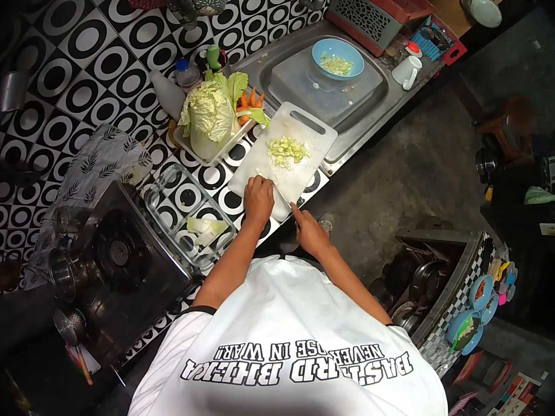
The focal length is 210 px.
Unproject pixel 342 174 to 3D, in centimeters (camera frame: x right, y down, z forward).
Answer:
(45.8, -23.4, 145.2)

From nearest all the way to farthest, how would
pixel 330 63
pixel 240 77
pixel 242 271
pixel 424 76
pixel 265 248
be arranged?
pixel 242 271 → pixel 240 77 → pixel 330 63 → pixel 424 76 → pixel 265 248

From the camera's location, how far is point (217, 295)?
1.159ft

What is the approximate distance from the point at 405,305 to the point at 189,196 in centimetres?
130.8

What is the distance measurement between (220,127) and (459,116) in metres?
2.24

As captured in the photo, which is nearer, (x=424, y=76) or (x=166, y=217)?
(x=166, y=217)

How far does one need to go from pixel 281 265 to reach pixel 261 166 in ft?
0.96

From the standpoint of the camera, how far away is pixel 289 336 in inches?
8.72

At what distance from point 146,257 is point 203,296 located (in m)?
0.26

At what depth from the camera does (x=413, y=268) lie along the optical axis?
124.7 centimetres

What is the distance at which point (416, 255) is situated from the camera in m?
1.27

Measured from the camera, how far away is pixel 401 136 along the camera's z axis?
4.810 feet

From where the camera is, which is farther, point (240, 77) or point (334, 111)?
point (334, 111)

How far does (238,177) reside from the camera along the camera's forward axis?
0.61 m

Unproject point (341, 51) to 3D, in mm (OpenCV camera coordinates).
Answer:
(219, -544, 568)

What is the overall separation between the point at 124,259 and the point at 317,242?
53.2 centimetres

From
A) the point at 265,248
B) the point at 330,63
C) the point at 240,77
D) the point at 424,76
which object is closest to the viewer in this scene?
the point at 240,77

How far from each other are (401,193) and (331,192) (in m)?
0.58

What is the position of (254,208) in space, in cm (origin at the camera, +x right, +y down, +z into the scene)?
(-5.7, 0.1, 53.3)

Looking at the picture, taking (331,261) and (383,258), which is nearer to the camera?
(331,261)

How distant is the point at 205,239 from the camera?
23.53 inches

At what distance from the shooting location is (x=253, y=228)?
0.52 metres

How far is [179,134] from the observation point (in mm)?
516
